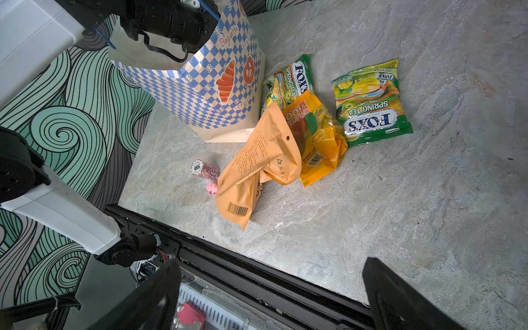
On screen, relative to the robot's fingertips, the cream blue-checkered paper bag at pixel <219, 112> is higher.
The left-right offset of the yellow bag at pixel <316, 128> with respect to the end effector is 9.5 cm right.
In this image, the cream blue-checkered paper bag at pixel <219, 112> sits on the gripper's left.
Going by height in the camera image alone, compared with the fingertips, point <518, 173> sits higher.
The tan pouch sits 26.6 cm from the gripper's fingertips.
